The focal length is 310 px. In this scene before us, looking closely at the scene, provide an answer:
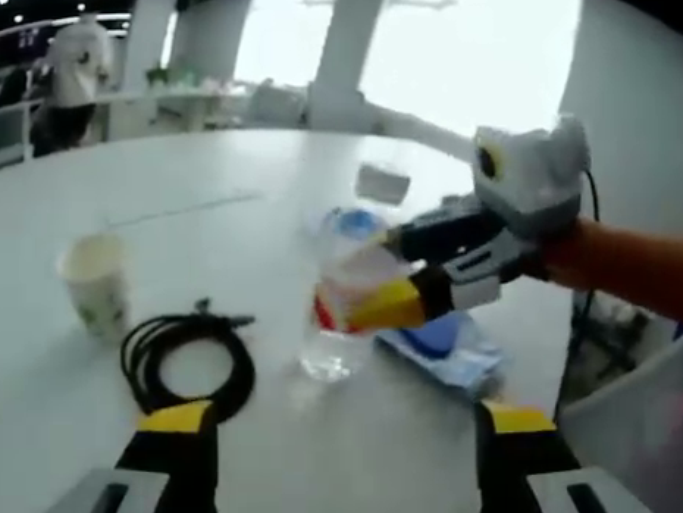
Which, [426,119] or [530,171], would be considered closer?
[530,171]

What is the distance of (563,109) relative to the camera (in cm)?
159.2

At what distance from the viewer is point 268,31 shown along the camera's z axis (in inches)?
128.99

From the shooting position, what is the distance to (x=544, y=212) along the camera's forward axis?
163 millimetres

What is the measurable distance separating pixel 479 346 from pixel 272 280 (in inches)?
9.54

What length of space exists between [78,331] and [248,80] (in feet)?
14.582

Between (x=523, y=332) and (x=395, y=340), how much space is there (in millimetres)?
207

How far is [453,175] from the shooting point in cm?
123.0

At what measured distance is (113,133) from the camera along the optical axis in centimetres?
214.4

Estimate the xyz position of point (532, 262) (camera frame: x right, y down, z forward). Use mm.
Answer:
(120, 2, 171)

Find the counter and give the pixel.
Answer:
(22, 372)

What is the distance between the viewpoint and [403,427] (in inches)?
8.58

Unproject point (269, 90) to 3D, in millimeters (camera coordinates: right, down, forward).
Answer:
(-614, -1431, 2366)

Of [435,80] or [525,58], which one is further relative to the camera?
[435,80]

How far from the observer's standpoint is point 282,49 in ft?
10.545

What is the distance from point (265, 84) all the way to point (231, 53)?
2376 millimetres

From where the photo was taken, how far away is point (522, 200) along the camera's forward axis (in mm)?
165

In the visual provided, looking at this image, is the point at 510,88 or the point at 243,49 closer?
the point at 510,88
